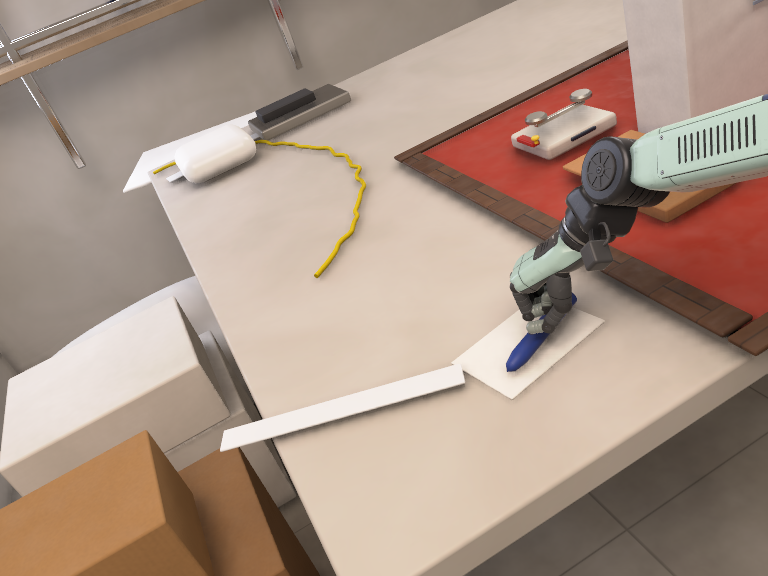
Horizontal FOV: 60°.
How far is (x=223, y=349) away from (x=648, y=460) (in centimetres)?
123.9

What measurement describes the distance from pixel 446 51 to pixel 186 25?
3.614 feet

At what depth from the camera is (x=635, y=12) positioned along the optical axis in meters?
1.137

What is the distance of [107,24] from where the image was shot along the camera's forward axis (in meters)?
2.319

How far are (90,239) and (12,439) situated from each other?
142.4 centimetres

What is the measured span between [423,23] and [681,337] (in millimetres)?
2530

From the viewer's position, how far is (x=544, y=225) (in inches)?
43.58

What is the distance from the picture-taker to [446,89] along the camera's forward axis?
6.182 ft

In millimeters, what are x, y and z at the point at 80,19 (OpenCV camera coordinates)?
(-1025, -907, 2263)

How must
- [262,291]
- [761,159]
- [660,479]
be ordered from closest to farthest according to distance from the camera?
[761,159] < [262,291] < [660,479]

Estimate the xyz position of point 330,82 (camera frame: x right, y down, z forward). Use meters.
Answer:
(-0.236, -0.906, 2.953)

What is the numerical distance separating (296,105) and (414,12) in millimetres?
1212

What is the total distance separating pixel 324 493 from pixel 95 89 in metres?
2.294

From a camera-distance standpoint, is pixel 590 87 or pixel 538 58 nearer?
pixel 590 87

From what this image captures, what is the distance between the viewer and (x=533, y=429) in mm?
789

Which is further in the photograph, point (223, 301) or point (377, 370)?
point (223, 301)

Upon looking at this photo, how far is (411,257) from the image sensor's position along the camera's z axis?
1198mm

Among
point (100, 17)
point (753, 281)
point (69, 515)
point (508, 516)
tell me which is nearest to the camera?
point (508, 516)

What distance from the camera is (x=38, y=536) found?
102.7 cm

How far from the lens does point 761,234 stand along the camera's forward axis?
0.928 metres

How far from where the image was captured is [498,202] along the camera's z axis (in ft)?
4.000

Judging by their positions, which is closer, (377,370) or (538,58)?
(377,370)

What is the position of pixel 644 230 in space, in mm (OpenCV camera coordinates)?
(397, -88, 1021)
